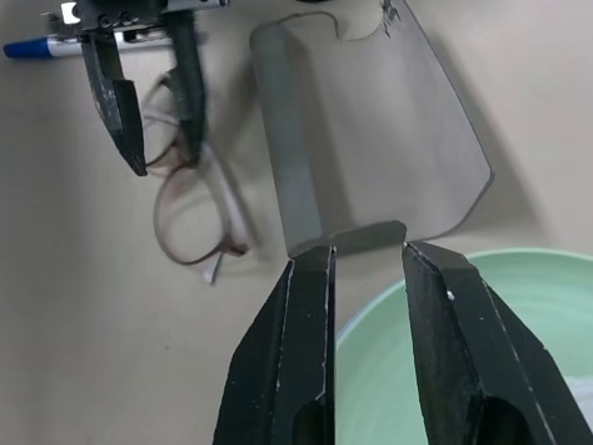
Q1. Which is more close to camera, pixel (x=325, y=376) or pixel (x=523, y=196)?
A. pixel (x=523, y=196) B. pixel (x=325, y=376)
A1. B

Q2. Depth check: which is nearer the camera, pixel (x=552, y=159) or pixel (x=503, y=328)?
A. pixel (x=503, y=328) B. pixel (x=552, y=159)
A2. A

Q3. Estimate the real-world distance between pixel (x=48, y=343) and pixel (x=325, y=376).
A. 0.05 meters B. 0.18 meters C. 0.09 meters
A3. B

